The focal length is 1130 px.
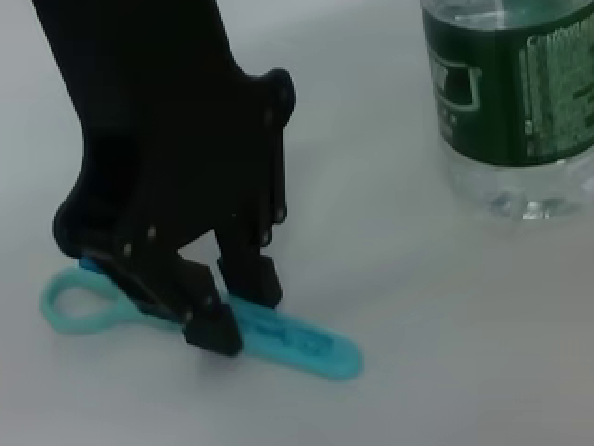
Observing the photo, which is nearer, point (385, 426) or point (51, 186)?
point (385, 426)

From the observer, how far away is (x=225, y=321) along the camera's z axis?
35.1 centimetres

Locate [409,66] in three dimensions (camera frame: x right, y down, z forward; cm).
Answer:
(4.7, -6.6, 47.5)

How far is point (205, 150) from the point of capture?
31.6 centimetres

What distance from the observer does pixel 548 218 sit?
0.385 metres

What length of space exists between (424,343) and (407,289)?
0.025 m

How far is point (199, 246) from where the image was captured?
41.5 cm

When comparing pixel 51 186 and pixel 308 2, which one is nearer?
pixel 51 186

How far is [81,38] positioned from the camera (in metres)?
0.284

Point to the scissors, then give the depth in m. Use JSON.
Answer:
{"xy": [289, 340], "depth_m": 0.363}

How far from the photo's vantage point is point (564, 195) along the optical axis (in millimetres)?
379

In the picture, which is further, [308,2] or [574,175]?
[308,2]

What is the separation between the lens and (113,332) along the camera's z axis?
0.392 meters

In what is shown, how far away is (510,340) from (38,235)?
0.191 metres

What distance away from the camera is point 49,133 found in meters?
0.492

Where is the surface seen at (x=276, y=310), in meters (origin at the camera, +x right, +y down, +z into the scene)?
(-0.007, 0.030, 0.384)

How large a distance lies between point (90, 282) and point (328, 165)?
101 millimetres

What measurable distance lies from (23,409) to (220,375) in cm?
6.7
